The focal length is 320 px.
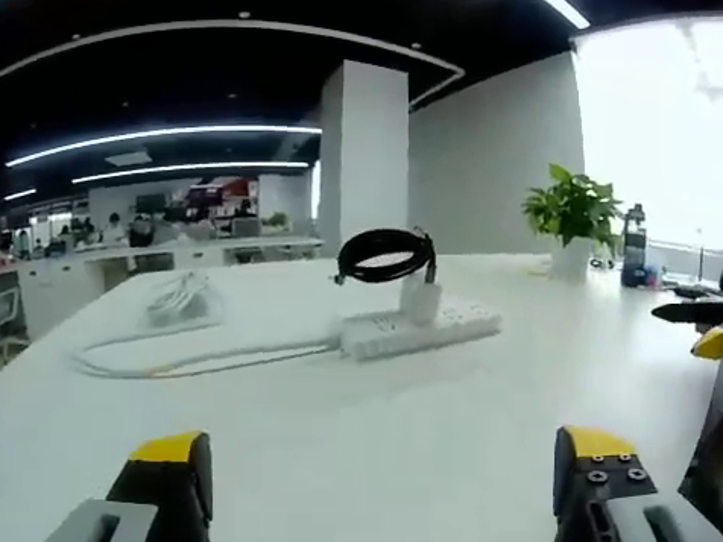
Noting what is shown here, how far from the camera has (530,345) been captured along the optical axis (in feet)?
1.110

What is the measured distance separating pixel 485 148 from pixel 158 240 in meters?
3.358

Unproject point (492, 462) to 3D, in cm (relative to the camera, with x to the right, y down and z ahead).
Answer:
(7.7, 11.3, 15.5)

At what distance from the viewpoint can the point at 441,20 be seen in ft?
6.855

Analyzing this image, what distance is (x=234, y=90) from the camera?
3.260 meters

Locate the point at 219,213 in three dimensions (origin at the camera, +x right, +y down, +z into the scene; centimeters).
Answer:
(-225.5, -93.0, 471.4)

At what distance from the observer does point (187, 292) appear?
0.455m

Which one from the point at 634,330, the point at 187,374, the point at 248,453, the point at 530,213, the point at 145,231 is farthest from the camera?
the point at 145,231

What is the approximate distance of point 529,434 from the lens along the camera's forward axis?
6.92 inches

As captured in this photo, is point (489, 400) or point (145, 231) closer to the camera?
point (489, 400)

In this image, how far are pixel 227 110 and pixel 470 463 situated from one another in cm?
468.9

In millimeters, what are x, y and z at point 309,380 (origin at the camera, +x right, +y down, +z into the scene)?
(-47, 95, 268)

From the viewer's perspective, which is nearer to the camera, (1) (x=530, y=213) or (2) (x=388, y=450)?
(2) (x=388, y=450)

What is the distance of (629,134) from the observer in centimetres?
160.1

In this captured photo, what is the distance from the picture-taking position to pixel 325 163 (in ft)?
10.265

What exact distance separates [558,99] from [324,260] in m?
2.472

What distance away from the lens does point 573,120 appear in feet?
6.522

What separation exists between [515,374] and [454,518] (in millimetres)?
183

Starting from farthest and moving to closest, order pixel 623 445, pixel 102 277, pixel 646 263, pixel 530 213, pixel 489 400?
pixel 102 277
pixel 530 213
pixel 646 263
pixel 489 400
pixel 623 445

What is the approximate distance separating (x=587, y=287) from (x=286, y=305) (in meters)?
0.726

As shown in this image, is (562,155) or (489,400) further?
(562,155)

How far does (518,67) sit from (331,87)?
1881 millimetres

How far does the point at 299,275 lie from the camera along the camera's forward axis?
0.818 metres
